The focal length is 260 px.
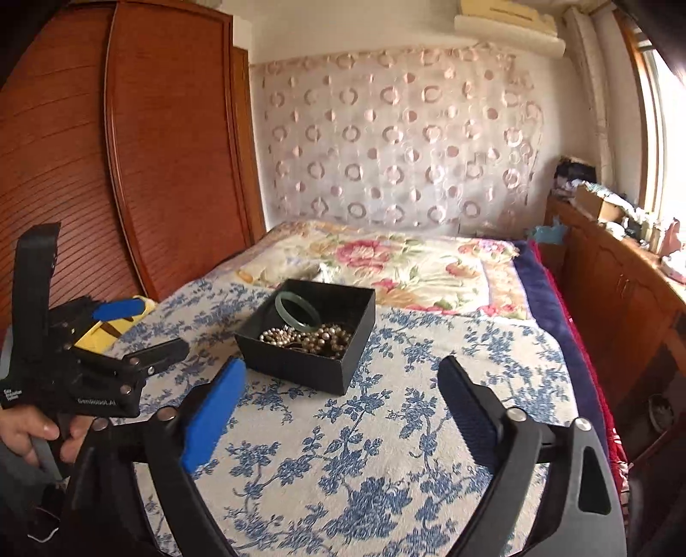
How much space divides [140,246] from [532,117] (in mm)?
2485

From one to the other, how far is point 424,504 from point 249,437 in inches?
6.85

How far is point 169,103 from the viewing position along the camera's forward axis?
71.2 cm

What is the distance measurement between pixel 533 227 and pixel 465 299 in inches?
57.82

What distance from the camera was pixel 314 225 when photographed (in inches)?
57.82

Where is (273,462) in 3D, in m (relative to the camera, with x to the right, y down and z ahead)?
(-0.062, 0.158, 0.198)

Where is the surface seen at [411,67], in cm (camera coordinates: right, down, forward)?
(51.6, -163.6, 138.1)

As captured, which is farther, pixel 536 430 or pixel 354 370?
pixel 354 370

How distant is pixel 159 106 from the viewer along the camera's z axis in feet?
2.202

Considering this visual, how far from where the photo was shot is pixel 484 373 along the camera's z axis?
26.2 cm

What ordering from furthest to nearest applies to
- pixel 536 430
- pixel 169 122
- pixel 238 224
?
pixel 238 224, pixel 169 122, pixel 536 430

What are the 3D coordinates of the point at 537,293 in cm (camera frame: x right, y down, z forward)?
(77.5, 1.7, 84.2)

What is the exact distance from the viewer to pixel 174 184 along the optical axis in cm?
87.7

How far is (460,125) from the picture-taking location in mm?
1520

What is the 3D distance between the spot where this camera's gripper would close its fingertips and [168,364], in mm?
122

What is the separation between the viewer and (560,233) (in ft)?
4.163

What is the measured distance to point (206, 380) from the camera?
0.282m

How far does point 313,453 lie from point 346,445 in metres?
0.031

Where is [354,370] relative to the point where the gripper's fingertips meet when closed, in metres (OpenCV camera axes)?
(0.013, 0.054, 0.154)

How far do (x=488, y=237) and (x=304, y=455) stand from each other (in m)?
2.115

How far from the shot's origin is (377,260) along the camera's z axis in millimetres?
1159

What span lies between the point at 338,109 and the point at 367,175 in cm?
60.1

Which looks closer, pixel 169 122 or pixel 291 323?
pixel 291 323

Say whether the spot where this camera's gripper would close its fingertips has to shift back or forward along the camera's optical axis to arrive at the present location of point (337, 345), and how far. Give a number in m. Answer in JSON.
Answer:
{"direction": "forward", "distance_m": 0.142}

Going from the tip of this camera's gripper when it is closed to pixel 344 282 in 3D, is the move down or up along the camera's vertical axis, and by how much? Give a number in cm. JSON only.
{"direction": "up", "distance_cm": 6.1}

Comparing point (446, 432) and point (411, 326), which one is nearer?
point (446, 432)

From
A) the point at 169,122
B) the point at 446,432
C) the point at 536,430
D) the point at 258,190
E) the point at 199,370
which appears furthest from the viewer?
the point at 258,190
